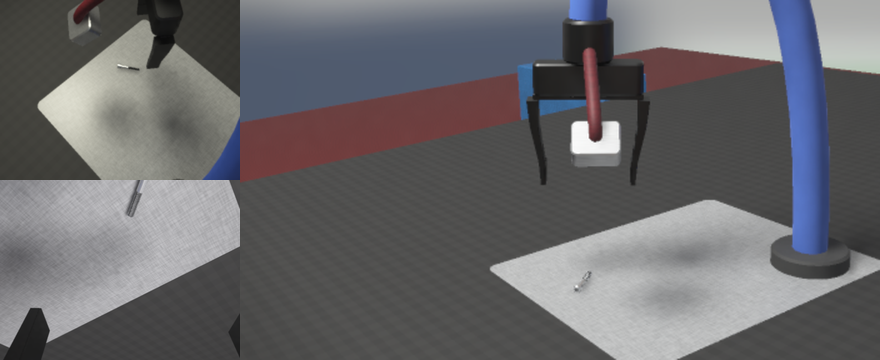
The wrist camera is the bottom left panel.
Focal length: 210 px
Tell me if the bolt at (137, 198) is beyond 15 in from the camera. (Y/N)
N

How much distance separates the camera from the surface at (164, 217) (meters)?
0.195 m

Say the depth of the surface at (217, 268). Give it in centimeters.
23.9 cm

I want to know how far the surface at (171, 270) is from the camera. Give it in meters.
0.238 m

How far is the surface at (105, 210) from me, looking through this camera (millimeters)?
188 mm

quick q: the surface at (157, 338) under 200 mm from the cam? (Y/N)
N

